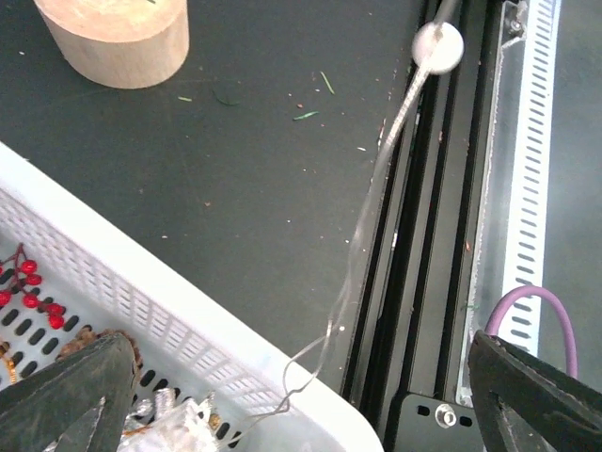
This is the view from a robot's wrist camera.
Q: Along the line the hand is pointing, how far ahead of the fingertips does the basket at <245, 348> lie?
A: 4.3cm.
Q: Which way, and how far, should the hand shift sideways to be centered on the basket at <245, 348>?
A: 2.5cm to the left.
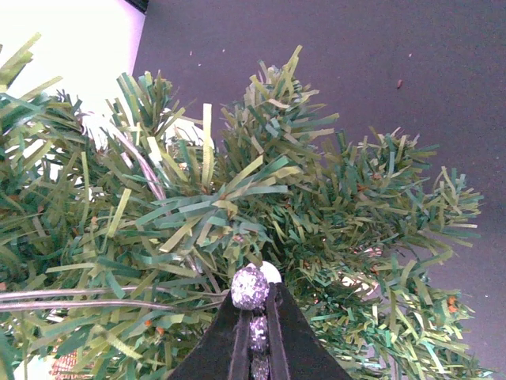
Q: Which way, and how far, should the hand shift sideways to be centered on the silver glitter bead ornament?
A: 0.2cm to the left.
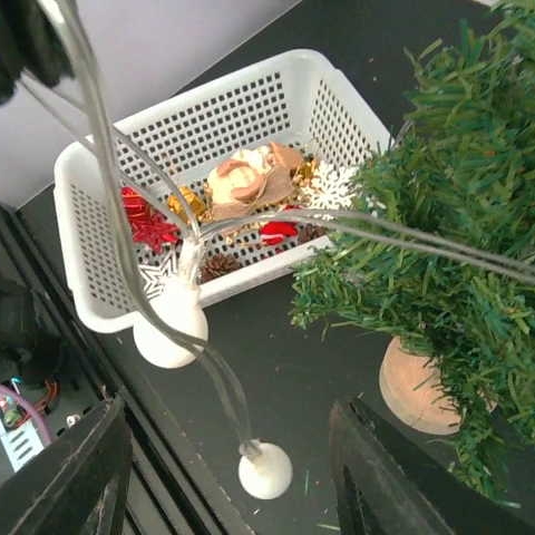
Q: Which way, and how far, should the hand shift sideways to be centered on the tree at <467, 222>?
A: 8.6cm to the right.
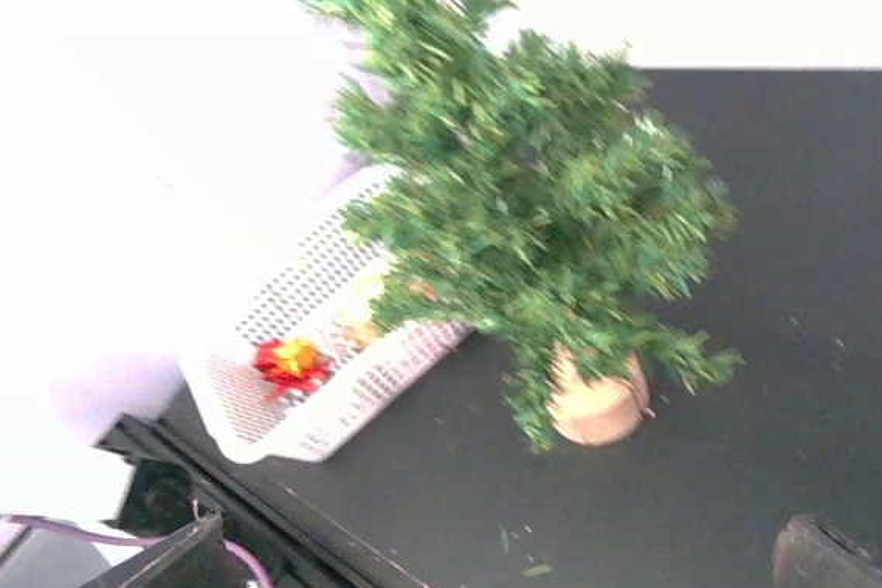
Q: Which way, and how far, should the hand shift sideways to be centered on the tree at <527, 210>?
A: 1.3cm to the right.
